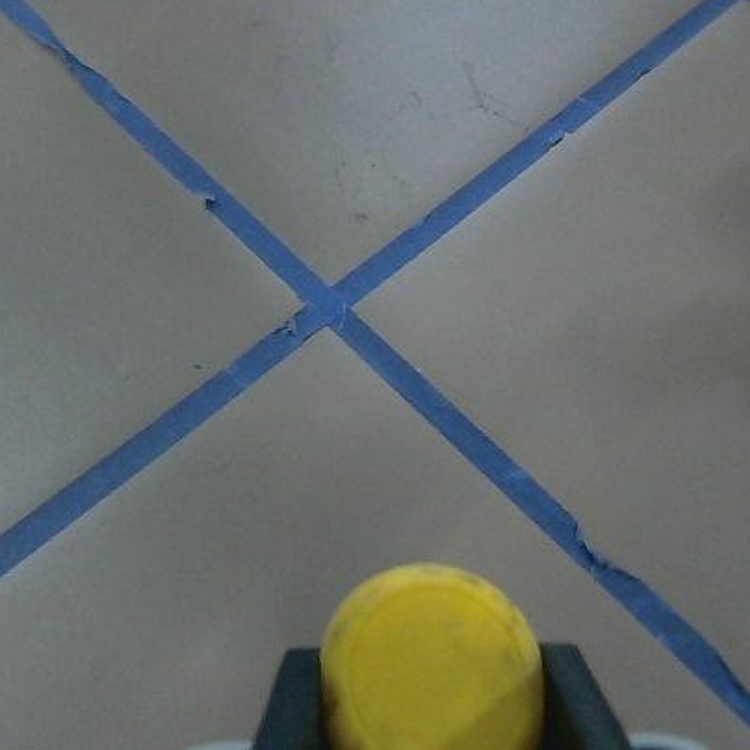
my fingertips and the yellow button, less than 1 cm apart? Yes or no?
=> No.
